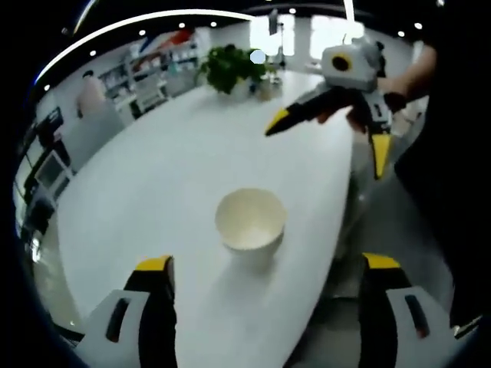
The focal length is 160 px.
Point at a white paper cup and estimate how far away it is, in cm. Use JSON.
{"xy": [250, 224], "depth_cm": 16.0}
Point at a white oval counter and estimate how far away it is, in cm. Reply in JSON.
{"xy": [153, 184], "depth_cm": 36.1}
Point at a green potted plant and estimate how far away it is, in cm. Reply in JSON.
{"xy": [230, 67], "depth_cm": 54.6}
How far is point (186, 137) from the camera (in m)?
0.511
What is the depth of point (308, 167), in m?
0.383
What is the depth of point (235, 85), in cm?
67.1
